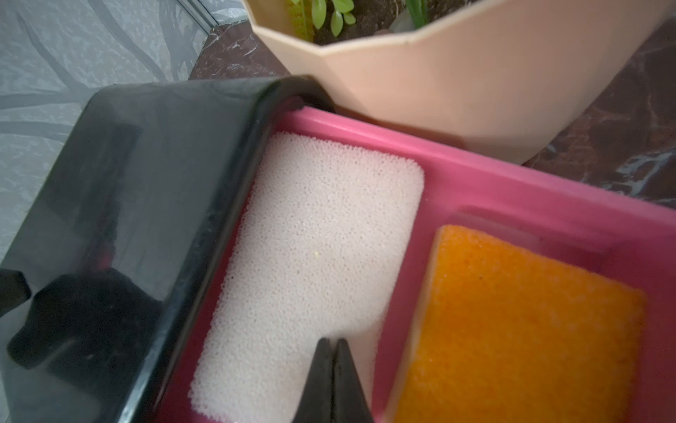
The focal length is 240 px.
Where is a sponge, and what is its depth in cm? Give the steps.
Pixel: (329, 216)
Opposite edges: (228, 268), (386, 308)
Apparent span = √((386 − 228)² + (308 − 268)²) = 163 px
Physical span ≈ 6.7 cm
Distance from the camera = focal length × physical span / apparent span = 240 × 6.7 / 163 = 9.9 cm
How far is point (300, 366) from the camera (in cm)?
9.1
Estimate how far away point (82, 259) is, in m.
0.112
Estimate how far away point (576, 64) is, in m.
0.081
